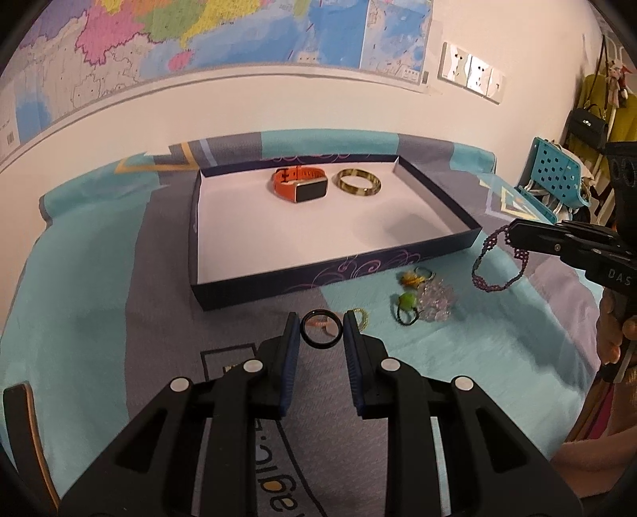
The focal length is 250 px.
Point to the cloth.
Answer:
(100,278)

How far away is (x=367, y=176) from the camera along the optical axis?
33.6 centimetres

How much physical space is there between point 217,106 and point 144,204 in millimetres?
175

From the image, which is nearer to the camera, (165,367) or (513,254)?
(165,367)

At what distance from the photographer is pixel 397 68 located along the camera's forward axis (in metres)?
0.324

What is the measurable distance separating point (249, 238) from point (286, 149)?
19.8 centimetres

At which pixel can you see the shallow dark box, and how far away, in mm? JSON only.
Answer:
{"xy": [279, 288], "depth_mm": 181}

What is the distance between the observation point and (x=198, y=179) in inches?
9.86

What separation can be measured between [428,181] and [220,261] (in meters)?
0.286

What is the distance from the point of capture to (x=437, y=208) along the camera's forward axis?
0.301m

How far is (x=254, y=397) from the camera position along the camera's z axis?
67 mm

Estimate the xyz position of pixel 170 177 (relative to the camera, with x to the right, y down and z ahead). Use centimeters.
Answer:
(-23.2, -12.3, 31.3)

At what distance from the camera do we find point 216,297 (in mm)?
163

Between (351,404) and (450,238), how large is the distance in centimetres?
18.1

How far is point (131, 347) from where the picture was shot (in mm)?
135

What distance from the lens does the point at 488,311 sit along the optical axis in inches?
7.63

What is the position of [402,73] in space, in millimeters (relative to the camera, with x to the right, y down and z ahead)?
(149, -332, 333)

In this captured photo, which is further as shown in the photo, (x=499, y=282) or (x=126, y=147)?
(x=126, y=147)

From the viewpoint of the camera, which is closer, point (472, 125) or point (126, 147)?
point (126, 147)
